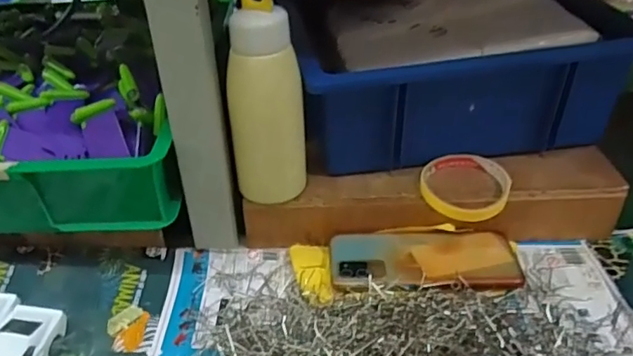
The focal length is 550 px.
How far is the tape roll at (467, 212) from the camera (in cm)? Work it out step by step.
Opposite edges: (419, 183), (512, 183)
Physical size ≈ 8.7 cm
Size in pixels = 512 - 419 = 93 px
Depth = focal length * physical size / size in pixels = 550 * 8.7 / 93 = 51.5 cm
